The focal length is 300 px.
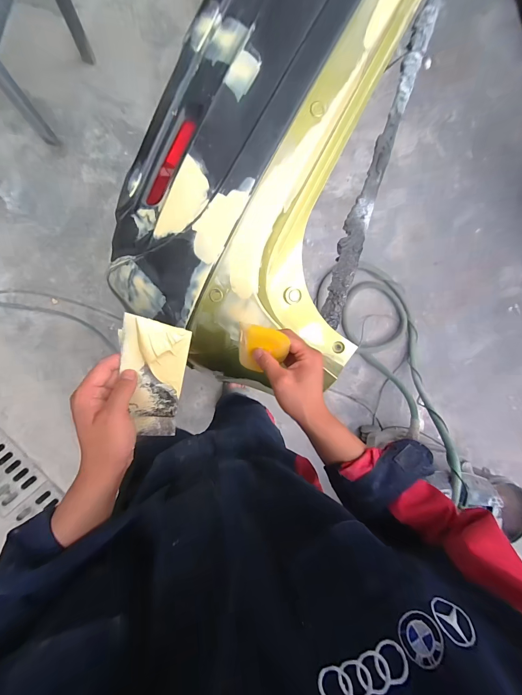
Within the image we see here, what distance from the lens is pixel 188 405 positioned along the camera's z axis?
1479 mm

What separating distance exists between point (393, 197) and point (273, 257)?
126.0cm

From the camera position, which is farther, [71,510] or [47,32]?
[47,32]

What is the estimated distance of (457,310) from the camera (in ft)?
5.693

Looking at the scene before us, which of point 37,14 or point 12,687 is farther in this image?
point 37,14

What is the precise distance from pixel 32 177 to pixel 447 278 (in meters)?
2.211

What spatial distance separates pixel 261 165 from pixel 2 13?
47.30 inches

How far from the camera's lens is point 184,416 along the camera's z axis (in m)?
1.476

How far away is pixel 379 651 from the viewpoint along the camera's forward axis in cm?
19.3

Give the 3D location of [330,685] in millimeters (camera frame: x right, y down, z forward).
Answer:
(42, 203, 181)

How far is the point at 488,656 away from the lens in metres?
0.176

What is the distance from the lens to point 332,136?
1.928 ft

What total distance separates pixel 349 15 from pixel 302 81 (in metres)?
0.129

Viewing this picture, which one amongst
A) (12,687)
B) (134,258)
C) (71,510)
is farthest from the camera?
(134,258)

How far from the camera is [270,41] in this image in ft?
1.632

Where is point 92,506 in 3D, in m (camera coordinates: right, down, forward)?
(-0.173, 0.163, 0.306)

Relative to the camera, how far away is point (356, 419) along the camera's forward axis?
1647 mm

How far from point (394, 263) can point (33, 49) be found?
1.969m

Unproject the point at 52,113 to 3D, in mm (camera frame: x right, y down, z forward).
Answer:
(-973, -1092, 1389)

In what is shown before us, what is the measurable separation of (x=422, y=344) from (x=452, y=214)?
2.463ft

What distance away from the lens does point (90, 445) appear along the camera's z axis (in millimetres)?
310

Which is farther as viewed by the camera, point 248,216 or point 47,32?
point 47,32

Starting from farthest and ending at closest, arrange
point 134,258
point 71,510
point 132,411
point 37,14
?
1. point 37,14
2. point 134,258
3. point 132,411
4. point 71,510
